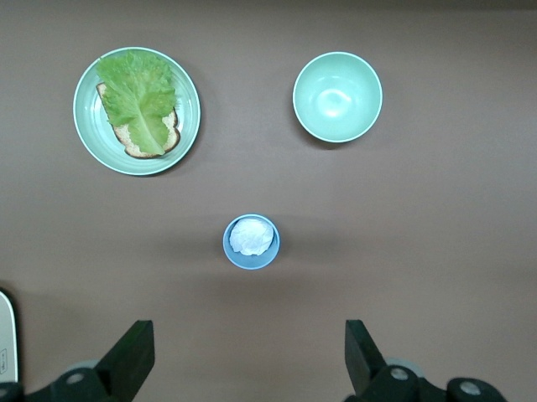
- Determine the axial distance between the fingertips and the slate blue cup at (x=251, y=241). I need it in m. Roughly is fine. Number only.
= 0.34
